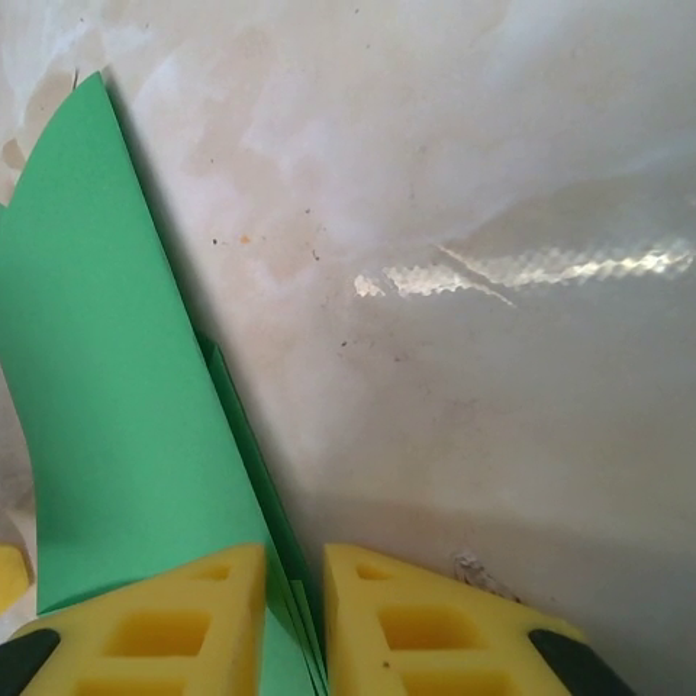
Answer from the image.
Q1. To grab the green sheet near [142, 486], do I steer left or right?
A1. left

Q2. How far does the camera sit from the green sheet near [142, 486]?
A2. 4.9 in

